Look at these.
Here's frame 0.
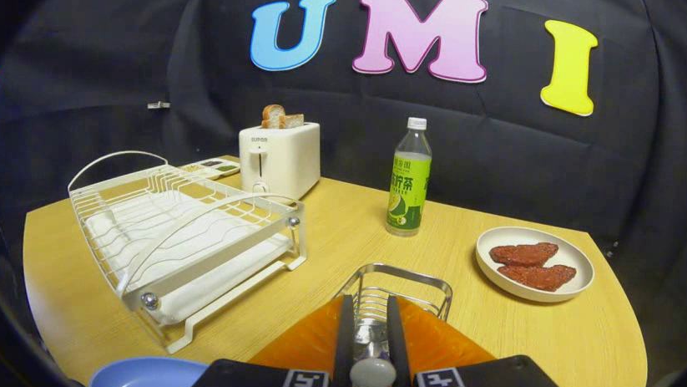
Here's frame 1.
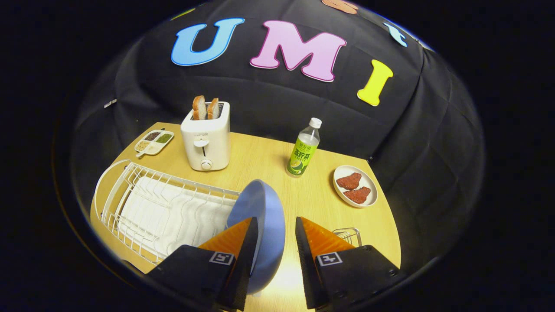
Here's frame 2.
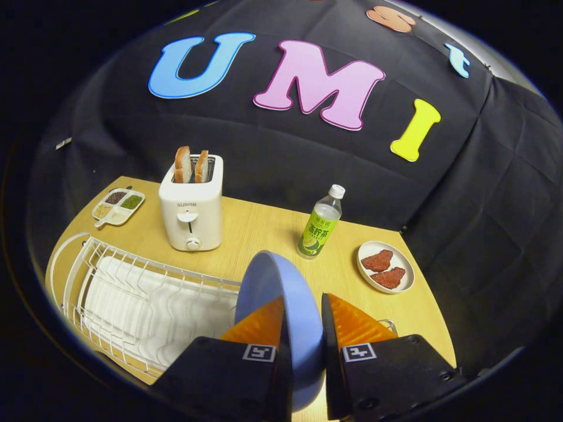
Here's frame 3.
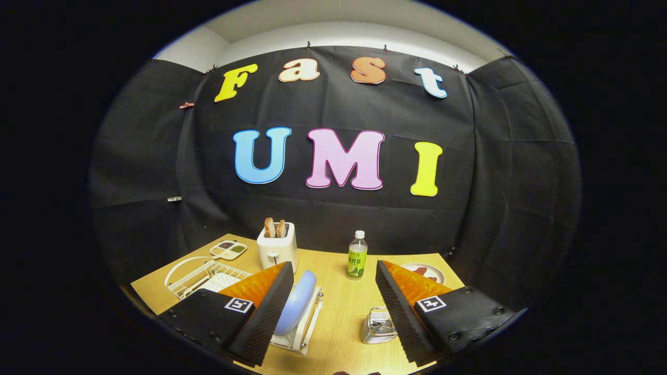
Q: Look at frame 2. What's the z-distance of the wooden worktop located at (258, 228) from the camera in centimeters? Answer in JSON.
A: {"estimate_cm": 48}
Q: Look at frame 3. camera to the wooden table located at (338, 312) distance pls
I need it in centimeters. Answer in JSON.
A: {"estimate_cm": 35}
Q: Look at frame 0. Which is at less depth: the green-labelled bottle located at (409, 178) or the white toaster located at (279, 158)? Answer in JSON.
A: {"estimate": "green-labelled bottle"}
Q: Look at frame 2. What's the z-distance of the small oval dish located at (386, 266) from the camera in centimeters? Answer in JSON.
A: {"estimate_cm": 44}
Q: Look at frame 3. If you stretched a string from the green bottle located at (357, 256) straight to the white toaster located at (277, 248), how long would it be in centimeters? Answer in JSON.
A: {"estimate_cm": 24}
